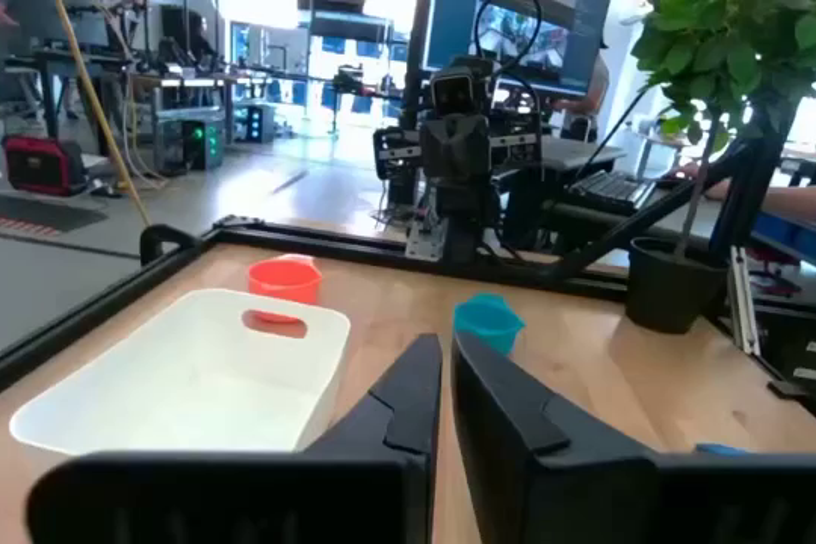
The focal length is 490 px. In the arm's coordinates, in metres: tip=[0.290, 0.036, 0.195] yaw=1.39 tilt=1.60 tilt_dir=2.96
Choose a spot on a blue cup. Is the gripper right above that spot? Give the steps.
Blue cup: at (487, 318)
Spot straight below the gripper: below the picture
Error right in the picture ≈ 0.101 m
Error up in the picture ≈ 0.394 m
Picture right, in the arm's axes = (cos(yaw), sin(yaw)) = (cos(1.39), sin(1.39)) = (0.180, 0.984)
Picture up, in the arm's axes = (-sin(yaw), cos(yaw)) = (-0.984, 0.180)
Move = error right * picture right + error up * picture up = 0.101 * (0.180, 0.984) + 0.394 * (-0.984, 0.180) = (-0.370, 0.170) m
New position = tip + move = (0.290, 0.036) + (-0.370, 0.170) = (-0.080, 0.206) m
Length of the move = sqrt((-0.370)^2 + 0.170^2) = 0.407 m
Lined up (within 0.02 m)? 0.407 >= 0.02, so no
